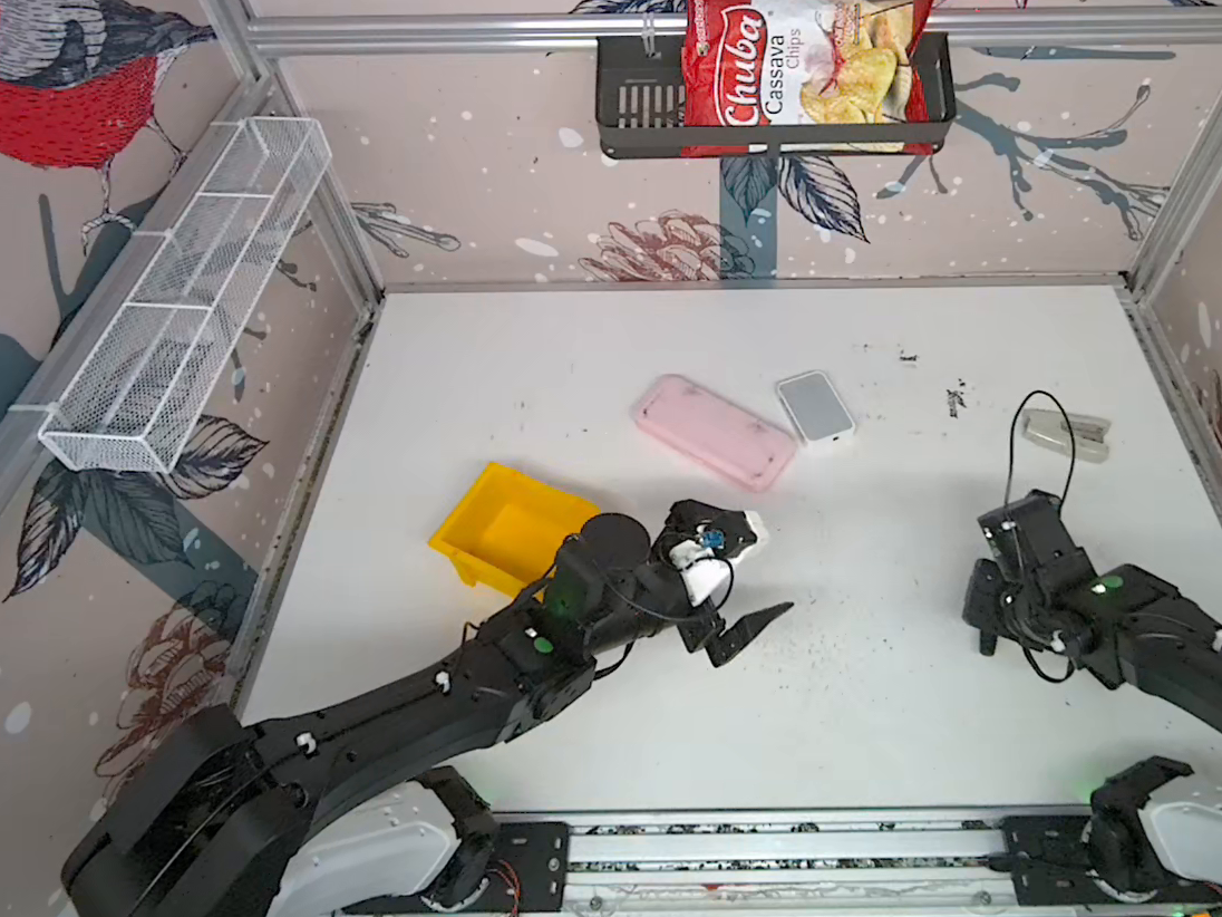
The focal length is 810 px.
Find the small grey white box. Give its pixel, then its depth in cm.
(816, 412), 106.2 cm
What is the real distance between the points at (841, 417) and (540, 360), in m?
0.426
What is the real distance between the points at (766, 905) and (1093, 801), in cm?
30.4
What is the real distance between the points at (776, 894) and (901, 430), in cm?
53.8
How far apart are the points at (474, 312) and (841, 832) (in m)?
0.839
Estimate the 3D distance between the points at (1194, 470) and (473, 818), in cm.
91.7
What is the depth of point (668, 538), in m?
0.734
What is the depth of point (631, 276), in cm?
126.7
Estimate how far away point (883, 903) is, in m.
0.737
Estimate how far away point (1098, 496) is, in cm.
102.2
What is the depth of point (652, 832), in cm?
77.8
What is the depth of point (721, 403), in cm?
107.1
